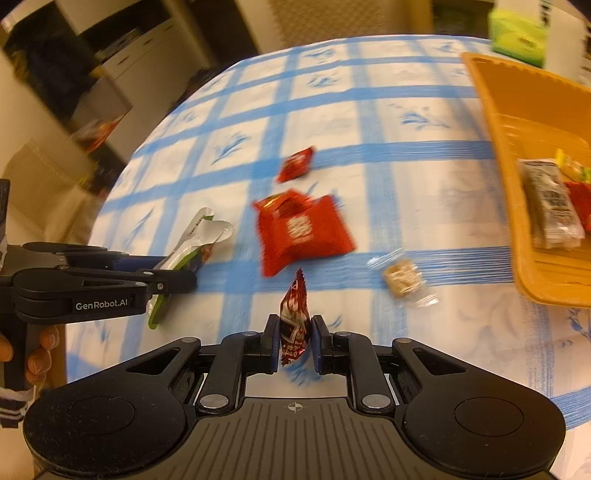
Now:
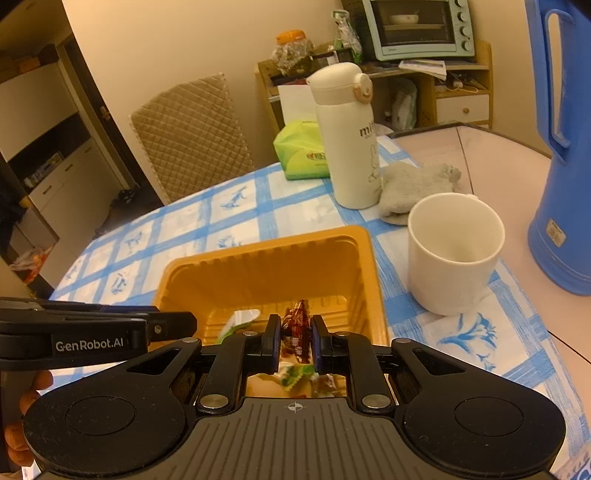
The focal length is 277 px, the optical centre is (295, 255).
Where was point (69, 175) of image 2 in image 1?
[147, 49]
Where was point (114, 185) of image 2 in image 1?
[193, 63]
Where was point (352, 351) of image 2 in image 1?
on the gripper
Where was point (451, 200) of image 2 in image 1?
out of view
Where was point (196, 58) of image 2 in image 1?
out of view
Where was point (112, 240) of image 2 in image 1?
[278, 56]
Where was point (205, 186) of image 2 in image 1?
hidden
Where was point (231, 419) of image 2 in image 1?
on the gripper
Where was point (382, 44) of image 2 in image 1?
out of view
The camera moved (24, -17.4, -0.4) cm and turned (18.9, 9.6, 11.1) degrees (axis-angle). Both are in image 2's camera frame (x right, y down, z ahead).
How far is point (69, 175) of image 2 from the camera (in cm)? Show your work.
Match in image 1: (147, 49)
Lens distortion: too large to triangulate
Depth by eye ≈ 185.5 cm
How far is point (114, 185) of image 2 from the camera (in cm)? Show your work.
Match in image 1: (193, 63)
Lens distortion: too large to triangulate
Depth by eye ≈ 256.6 cm
